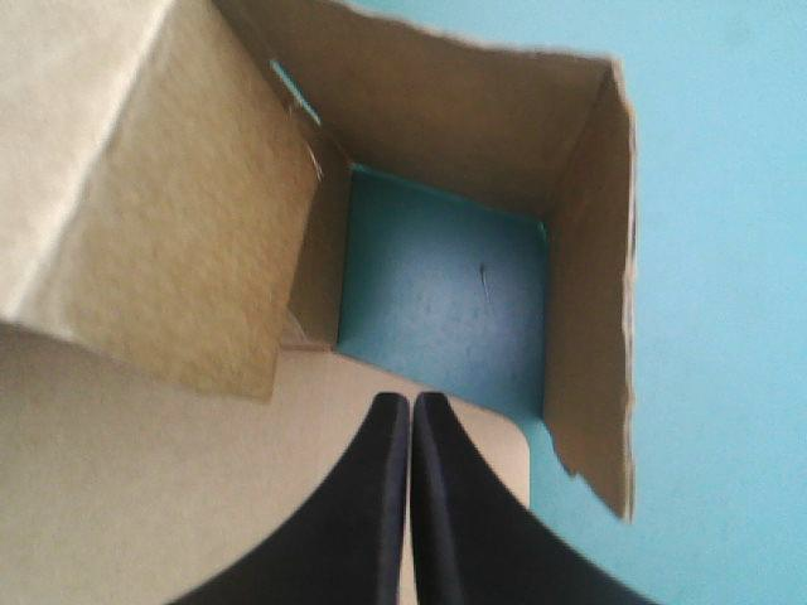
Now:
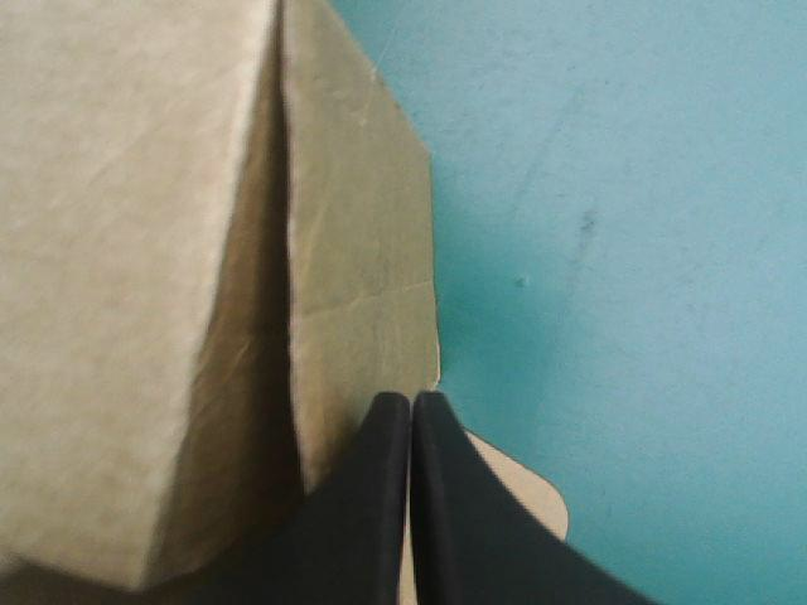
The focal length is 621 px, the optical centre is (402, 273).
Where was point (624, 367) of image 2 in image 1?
out of view
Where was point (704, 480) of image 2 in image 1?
out of view
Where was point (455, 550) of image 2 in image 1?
on the gripper
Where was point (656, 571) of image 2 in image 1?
out of view
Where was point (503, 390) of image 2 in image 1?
out of view
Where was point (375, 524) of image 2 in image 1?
on the gripper
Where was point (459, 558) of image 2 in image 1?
on the gripper
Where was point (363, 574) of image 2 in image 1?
on the gripper
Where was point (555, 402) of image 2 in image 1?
out of view
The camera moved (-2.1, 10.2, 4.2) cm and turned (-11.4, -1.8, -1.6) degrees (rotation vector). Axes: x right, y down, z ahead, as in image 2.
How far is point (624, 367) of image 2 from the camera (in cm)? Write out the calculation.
Match in image 1: out of view, so can't triangulate
Depth ≈ 26.2 cm
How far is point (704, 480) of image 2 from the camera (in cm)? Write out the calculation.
Match in image 1: out of view, so can't triangulate
Depth ≈ 25.9 cm
